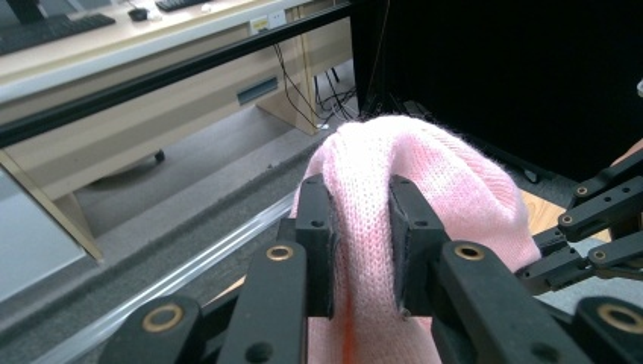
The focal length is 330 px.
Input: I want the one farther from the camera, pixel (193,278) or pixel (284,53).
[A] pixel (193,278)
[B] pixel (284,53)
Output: B
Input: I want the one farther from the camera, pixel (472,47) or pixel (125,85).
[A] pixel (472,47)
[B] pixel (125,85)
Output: A
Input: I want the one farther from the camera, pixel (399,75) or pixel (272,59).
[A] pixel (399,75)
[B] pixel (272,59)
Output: A
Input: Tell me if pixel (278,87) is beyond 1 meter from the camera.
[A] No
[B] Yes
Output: B
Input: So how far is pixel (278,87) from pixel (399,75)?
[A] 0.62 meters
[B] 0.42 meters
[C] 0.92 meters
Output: A
